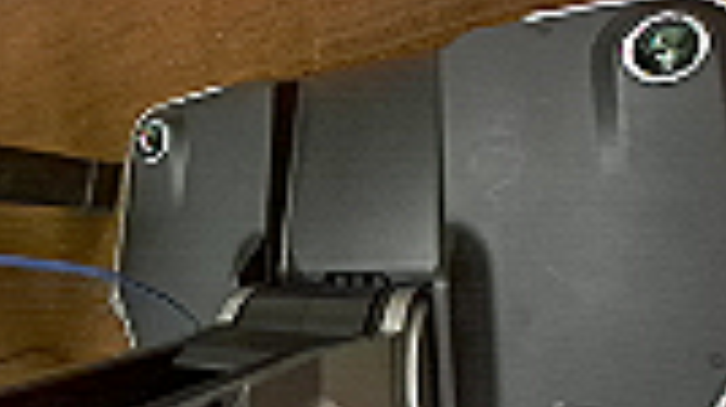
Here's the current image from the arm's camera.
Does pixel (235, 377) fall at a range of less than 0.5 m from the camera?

yes

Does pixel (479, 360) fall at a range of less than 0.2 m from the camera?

no

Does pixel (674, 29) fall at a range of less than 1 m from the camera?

yes

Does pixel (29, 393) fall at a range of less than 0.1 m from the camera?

no

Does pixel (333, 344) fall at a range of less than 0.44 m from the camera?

yes

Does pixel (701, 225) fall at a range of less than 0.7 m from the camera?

yes

